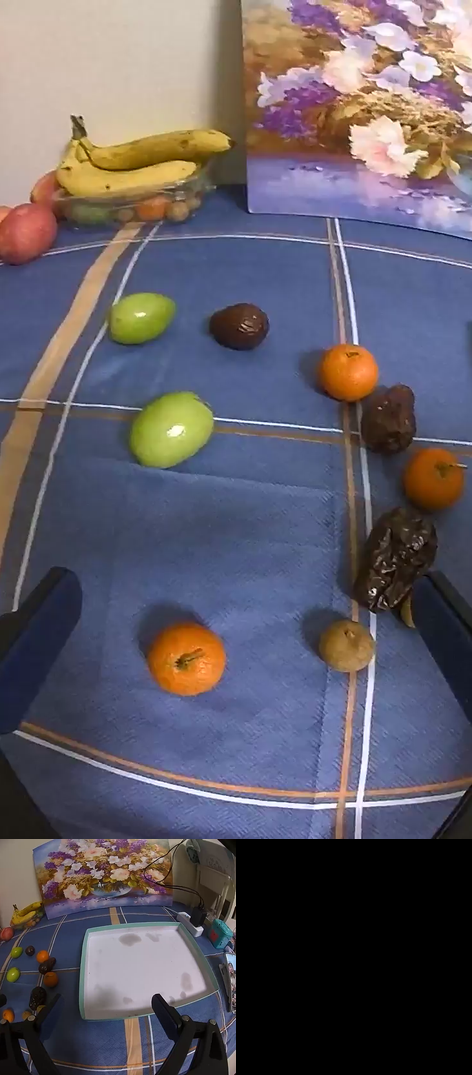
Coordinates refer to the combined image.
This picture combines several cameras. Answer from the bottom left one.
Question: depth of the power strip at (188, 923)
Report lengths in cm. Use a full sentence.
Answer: The power strip at (188, 923) is at a depth of 33.3 cm.

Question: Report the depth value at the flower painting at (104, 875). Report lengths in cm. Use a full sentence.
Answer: The flower painting at (104, 875) lies at roughly 35.3 cm from the camera.

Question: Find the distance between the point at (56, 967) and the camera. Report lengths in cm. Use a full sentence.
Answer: Measured from the camera, the point at (56, 967) is 25.1 cm away.

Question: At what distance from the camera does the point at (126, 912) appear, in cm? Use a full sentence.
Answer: The camera sees the point at (126, 912) at a depth of 40.3 cm.

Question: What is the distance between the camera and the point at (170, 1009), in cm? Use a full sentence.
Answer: The point at (170, 1009) is at a depth of 7.8 cm.

